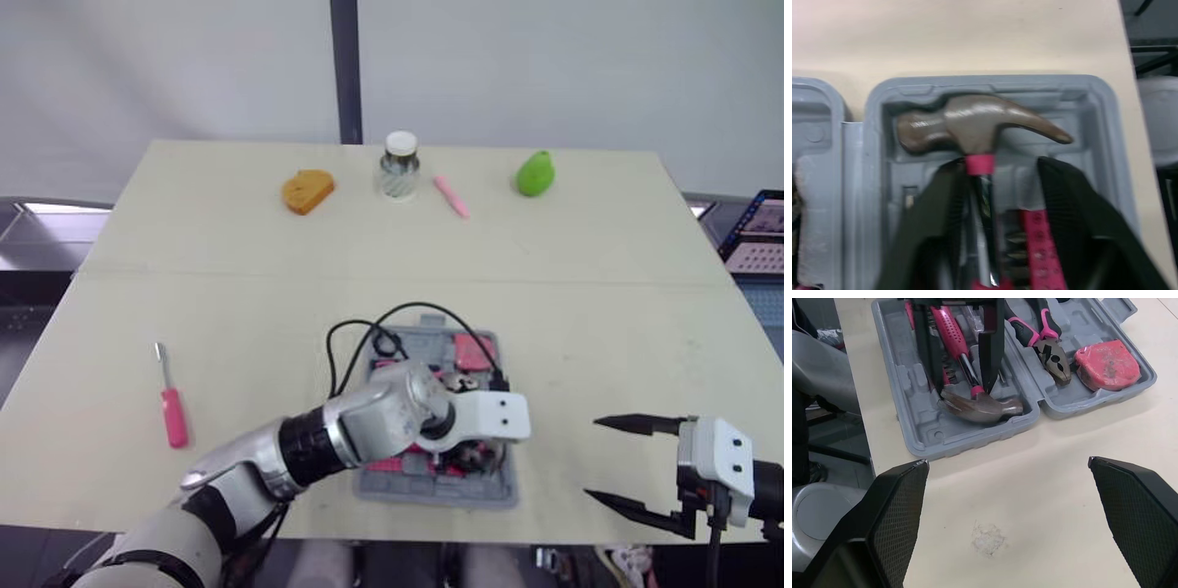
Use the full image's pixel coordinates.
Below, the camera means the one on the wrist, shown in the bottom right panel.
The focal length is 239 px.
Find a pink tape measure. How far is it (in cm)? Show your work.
Location: (1107, 363)
Edges: (1076, 372), (1136, 361)
Apparent size = √((1136 - 1076)² + (372 - 361)²) = 61 px
True size ≈ 5.9 cm
Depth = focal length · true size / apparent size = 239 · 5.9 / 61 = 23.1 cm
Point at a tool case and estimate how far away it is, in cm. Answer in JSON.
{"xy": [900, 376], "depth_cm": 22.7}
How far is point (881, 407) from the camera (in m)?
0.228
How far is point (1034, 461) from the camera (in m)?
0.213
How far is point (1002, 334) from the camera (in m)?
0.188
